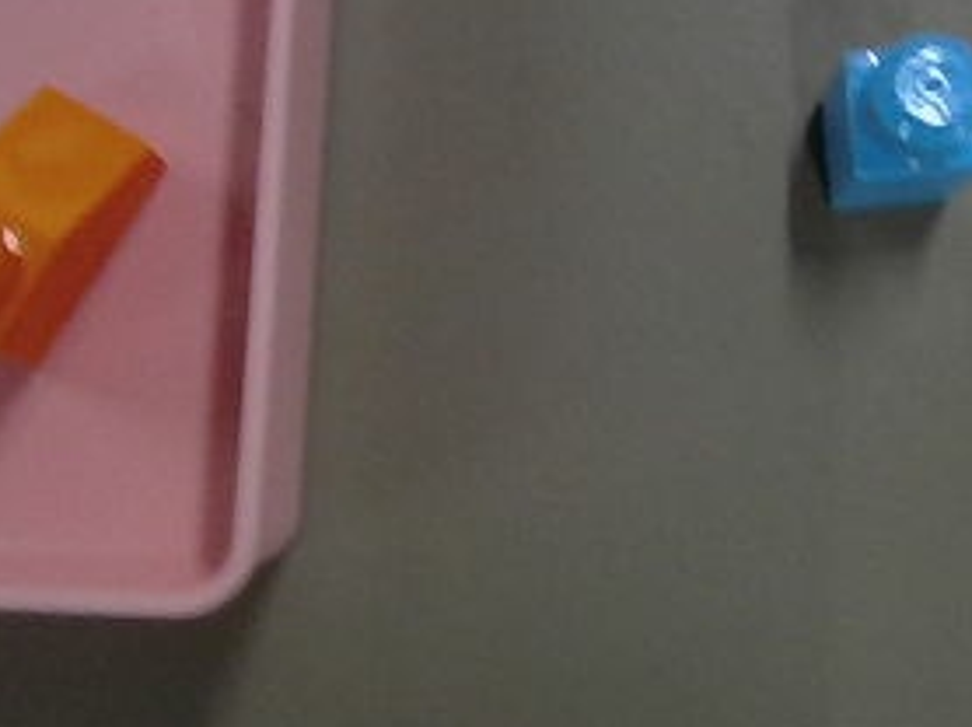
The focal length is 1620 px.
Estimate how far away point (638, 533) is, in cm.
40.9
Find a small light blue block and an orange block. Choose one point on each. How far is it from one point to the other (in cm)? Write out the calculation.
Small light blue block: at (910, 106), depth ≈ 37.7 cm
Orange block: at (1, 249), depth ≈ 35.9 cm
Gap in the image plane ≈ 20.8 cm
Depth gap = 37.7 - 35.9 = 1.8 cm
Total distance = √(gap in the image plane² + depth gap²) = √(20.8² + 1.8²) = 20.9 cm
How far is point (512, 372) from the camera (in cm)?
41.2
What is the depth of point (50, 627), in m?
0.404
